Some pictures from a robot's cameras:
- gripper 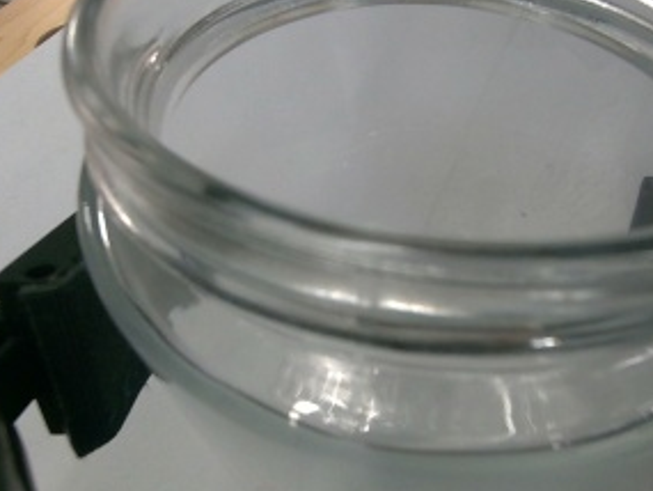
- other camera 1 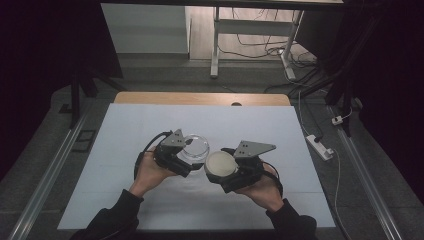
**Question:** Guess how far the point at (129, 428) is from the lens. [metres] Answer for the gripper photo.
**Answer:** 0.208 meters

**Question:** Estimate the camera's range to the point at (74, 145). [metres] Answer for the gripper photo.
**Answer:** 0.304 meters

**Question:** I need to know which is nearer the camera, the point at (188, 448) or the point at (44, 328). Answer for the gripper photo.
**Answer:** The point at (44, 328)

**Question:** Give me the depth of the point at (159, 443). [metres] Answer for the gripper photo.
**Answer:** 0.203 meters

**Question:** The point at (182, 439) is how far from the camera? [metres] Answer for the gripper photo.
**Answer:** 0.203 meters

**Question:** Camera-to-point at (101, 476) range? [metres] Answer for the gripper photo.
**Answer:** 0.198 meters

